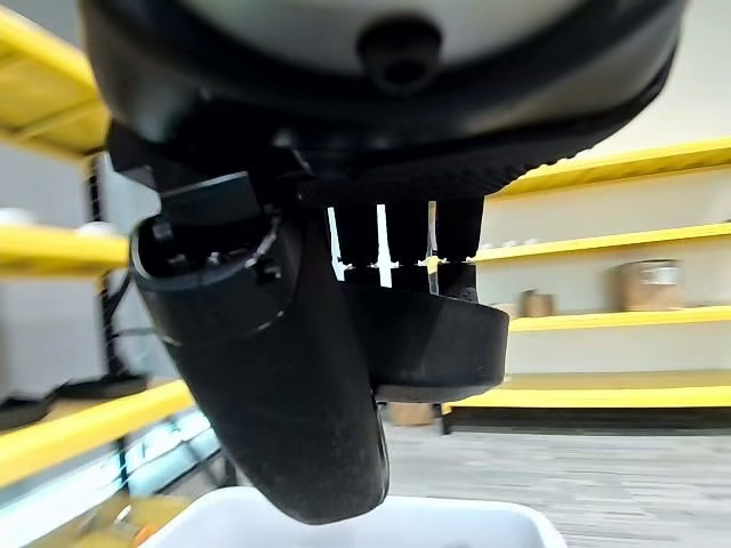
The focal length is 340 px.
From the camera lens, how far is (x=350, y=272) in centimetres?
14.9

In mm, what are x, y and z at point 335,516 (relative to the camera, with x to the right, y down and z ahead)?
(-7, 53, 78)

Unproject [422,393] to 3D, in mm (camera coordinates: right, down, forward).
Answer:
(17, 31, 98)

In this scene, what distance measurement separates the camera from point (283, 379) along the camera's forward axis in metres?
0.064

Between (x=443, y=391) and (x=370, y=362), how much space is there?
0.027m

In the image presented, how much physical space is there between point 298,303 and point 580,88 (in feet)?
0.173

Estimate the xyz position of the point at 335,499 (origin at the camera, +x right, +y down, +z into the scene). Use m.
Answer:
(-0.006, 0.046, 0.074)

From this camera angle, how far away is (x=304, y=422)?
0.066 metres

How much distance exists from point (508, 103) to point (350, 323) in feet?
0.161

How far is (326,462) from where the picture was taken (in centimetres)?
7.1

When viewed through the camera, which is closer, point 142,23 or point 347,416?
point 142,23

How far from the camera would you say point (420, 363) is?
95 millimetres

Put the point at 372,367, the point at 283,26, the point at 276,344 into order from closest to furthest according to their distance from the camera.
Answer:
the point at 283,26 < the point at 276,344 < the point at 372,367

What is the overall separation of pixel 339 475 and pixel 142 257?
57mm

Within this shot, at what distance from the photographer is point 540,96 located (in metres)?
0.047

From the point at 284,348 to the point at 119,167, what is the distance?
0.044 meters

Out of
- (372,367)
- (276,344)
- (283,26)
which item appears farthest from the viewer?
(372,367)

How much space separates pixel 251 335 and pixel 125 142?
4.0 centimetres

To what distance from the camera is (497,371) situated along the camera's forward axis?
0.107 m

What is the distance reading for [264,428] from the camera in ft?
0.222

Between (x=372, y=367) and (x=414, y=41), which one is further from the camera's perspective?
(x=372, y=367)

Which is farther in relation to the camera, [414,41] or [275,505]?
[275,505]

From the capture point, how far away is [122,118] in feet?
0.185
